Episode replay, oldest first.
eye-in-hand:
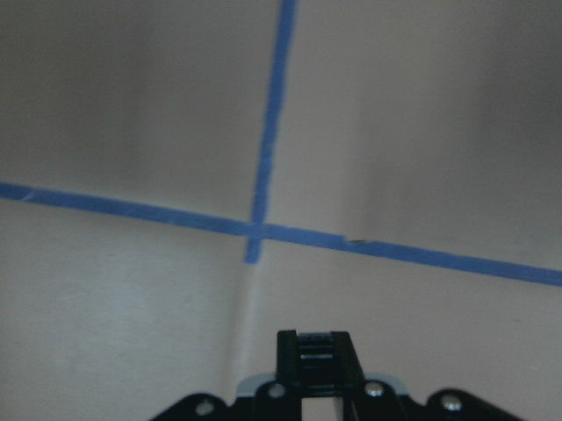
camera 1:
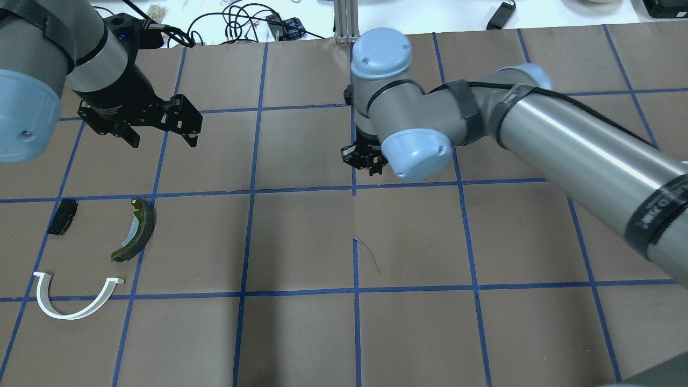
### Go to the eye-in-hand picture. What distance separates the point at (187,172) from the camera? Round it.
approximately 10 in

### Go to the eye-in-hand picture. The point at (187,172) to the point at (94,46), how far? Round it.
approximately 4 in

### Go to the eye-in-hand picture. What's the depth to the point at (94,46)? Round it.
approximately 9 in

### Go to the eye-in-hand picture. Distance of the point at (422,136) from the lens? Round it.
approximately 10 in

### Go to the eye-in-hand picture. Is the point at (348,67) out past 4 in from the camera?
yes

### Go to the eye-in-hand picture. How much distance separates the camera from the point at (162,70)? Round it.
approximately 9 in

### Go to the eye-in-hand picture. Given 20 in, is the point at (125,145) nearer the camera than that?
yes

